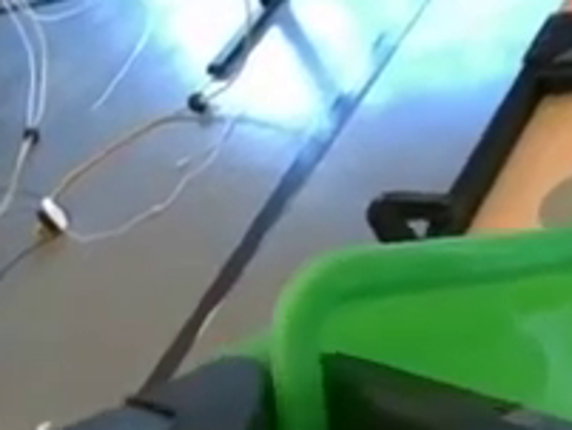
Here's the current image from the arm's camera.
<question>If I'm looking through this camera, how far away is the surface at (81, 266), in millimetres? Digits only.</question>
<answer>2758</answer>
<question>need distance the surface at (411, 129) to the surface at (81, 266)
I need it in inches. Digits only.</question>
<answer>42.4</answer>
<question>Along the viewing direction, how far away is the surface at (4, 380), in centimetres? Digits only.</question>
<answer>250.7</answer>
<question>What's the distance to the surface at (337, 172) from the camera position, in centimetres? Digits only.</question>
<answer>240.2</answer>
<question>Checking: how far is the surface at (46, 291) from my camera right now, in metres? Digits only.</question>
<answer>2.760</answer>
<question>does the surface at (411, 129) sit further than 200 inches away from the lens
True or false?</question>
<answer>false</answer>
